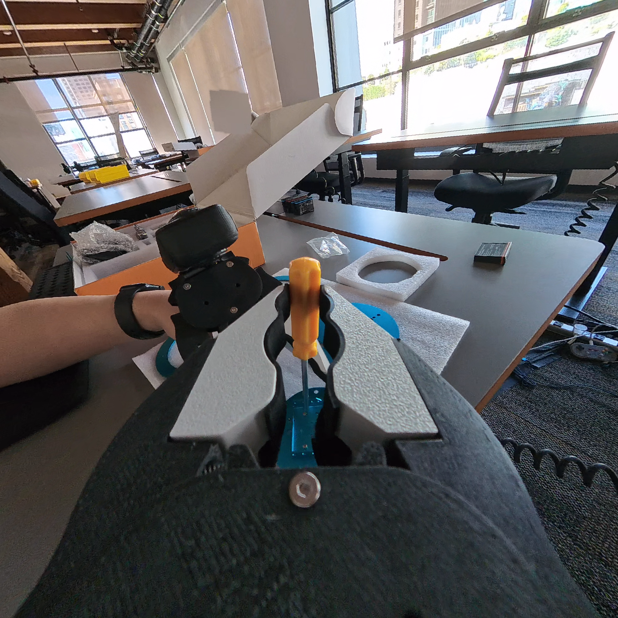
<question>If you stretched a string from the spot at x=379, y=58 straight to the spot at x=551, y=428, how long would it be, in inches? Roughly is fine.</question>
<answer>About 166 inches.</answer>
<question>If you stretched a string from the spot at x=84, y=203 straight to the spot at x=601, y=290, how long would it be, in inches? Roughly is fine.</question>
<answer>About 106 inches.</answer>
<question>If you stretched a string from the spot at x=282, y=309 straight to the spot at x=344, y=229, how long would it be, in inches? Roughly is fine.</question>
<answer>About 21 inches.</answer>
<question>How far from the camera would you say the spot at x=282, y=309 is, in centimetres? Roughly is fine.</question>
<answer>About 12 centimetres.</answer>
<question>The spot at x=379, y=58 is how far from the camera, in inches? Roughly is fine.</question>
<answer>About 126 inches.</answer>
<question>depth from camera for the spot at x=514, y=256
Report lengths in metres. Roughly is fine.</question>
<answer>About 0.40 metres.</answer>
